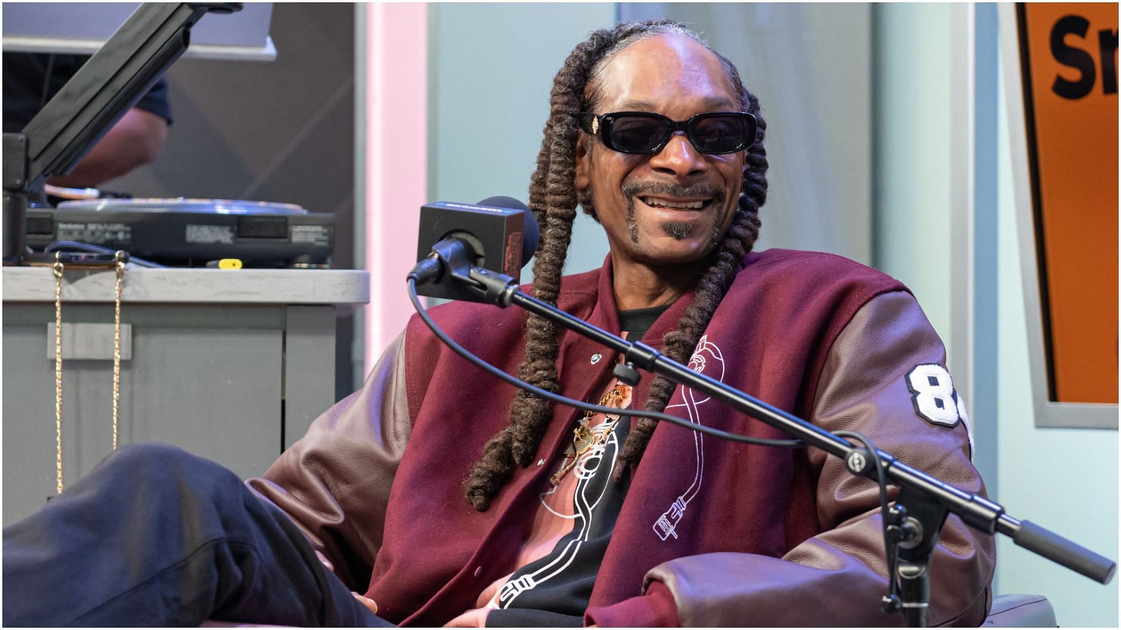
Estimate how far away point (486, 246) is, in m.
2.525
